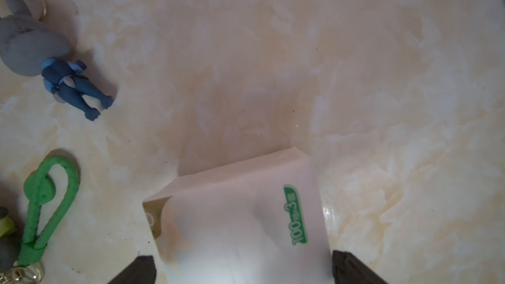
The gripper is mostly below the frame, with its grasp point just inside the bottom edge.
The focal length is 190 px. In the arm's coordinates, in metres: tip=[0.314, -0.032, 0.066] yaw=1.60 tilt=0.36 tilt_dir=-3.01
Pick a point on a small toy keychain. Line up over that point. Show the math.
Small toy keychain: at (23, 274)
Going straight down, the gripper lands at: (244, 265)
Offset right in the picture ≈ -0.188 m
Offset up in the picture ≈ -0.049 m
Picture right, in the arm's axes = (cos(yaw), sin(yaw)) = (cos(1.60), sin(1.60)) = (-0.029, 1.000)
Picture up, in the arm's axes = (-sin(yaw), cos(yaw)) = (-1.000, -0.029)
Move = offset right × picture right + offset up × picture up = -0.188 × (-0.029, 1.000) + (-0.049) × (-1.000, -0.029) = (0.054, -0.187) m
Target = tip + move = (0.314, -0.032) + (0.054, -0.187) = (0.368, -0.219) m
Length of the move = √(0.054² + (-0.187)²) = 0.195 m
Lined up before the move (within 0.02 m)? 0.195 ≥ 0.02, so no
